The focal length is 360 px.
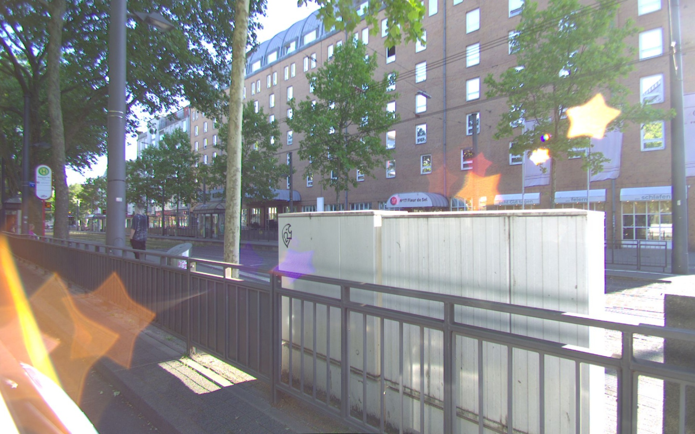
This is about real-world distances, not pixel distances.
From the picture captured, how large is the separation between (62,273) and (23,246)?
20.0ft

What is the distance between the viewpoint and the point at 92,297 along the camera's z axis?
264 inches

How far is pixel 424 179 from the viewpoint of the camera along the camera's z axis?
106 ft

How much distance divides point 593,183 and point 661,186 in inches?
133

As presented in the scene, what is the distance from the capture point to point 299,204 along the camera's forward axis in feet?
145

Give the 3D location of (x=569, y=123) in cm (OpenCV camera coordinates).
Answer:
(788, -312, 1250)

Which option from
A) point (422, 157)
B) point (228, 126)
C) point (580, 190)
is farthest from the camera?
point (422, 157)

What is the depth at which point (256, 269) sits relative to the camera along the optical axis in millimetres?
13133

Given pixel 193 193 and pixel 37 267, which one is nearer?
pixel 37 267

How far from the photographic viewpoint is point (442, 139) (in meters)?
31.2

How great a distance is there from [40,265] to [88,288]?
5.05 m

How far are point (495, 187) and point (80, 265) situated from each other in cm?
2724

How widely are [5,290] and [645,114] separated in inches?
711

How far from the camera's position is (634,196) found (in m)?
22.0

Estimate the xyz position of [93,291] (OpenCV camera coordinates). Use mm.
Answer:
(-4248, 1256, 6183)

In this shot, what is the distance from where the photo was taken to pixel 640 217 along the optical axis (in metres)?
25.3

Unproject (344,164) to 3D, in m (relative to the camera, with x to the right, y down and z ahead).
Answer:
(0.13, -3.14, 22.51)

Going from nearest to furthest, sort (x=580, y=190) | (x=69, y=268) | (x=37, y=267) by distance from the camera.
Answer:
1. (x=69, y=268)
2. (x=37, y=267)
3. (x=580, y=190)

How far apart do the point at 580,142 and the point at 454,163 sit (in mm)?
19451

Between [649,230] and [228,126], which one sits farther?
[649,230]

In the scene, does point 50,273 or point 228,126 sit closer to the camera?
point 228,126

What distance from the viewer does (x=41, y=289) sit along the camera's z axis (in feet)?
24.7

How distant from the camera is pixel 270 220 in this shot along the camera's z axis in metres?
48.7
